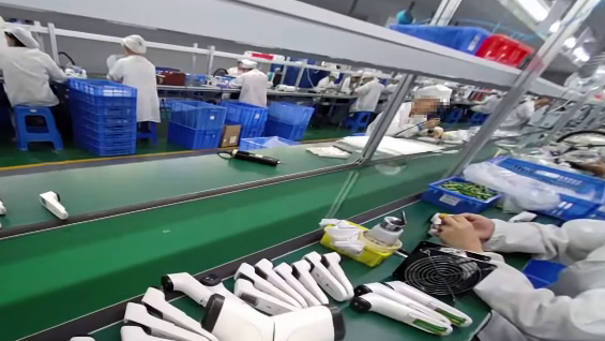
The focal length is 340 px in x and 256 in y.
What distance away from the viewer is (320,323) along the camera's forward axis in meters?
0.177

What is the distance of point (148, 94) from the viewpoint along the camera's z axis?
337.9 centimetres

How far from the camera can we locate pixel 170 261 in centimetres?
55.1

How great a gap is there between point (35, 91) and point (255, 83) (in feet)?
8.309

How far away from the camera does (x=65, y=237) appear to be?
57.5 centimetres

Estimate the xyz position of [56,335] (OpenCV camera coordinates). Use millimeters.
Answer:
(-300, 262, 308)

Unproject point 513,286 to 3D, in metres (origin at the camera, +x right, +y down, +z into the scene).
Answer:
(0.388, 0.291, 0.701)

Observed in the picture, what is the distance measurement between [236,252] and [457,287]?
0.419 meters

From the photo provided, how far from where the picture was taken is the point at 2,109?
12.078 ft

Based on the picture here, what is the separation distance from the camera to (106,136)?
9.670ft

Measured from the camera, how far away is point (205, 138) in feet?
13.236

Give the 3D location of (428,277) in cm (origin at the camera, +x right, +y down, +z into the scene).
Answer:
(23.5, 26.5, 67.1)

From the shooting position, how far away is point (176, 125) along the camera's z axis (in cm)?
390.4

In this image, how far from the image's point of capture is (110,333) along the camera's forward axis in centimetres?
33.8
